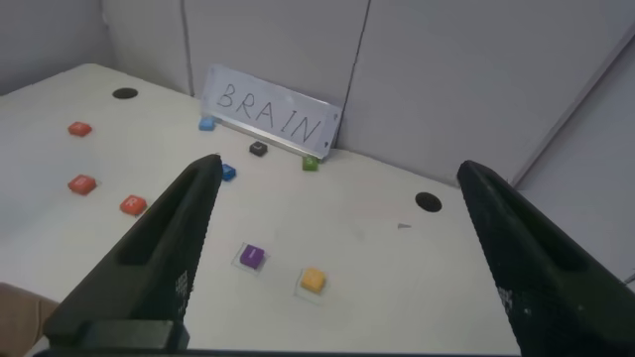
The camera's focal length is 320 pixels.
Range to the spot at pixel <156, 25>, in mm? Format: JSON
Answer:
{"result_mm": 781}
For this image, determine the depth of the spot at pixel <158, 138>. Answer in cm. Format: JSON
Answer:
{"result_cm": 71.8}
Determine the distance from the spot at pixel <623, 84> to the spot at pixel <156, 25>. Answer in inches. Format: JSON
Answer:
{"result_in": 37.7}
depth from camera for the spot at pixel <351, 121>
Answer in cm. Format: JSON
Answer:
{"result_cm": 73.9}
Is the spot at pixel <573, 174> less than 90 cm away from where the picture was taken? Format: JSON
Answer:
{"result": true}
